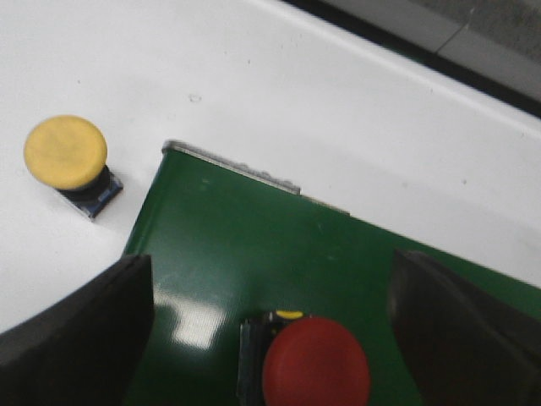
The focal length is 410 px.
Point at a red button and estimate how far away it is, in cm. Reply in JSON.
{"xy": [316, 365], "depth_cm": 12.5}
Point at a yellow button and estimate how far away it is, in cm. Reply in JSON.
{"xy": [66, 147], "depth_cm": 20.8}
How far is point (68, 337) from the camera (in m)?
0.073
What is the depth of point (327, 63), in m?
0.354
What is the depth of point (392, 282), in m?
0.117
